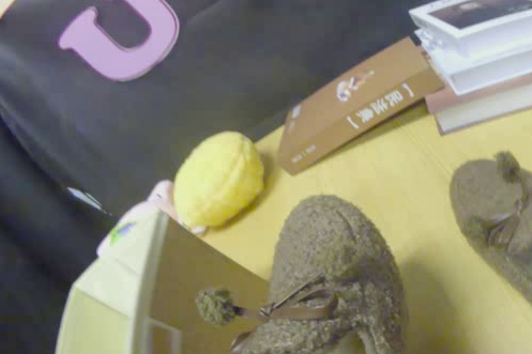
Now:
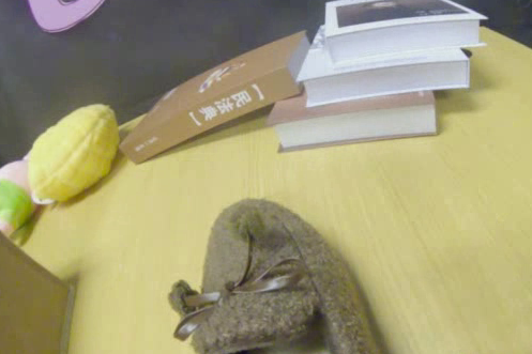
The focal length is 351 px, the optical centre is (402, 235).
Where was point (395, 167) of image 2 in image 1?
out of view
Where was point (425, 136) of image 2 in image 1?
out of view
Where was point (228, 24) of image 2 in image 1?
[313, 45]
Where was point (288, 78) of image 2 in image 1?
[434, 75]
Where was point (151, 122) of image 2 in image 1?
[300, 135]
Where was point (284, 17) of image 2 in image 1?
[370, 29]
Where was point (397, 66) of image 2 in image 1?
[519, 53]
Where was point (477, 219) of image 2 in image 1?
out of view
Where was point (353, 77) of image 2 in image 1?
[489, 66]
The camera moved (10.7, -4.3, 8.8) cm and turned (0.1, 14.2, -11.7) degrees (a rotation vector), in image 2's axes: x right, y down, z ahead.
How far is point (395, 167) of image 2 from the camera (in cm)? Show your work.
In image 1: out of view, so can't triangulate
Estimated depth ≈ 31.9 cm
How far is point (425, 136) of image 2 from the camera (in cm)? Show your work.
In image 1: out of view, so can't triangulate
Estimated depth ≈ 34.5 cm
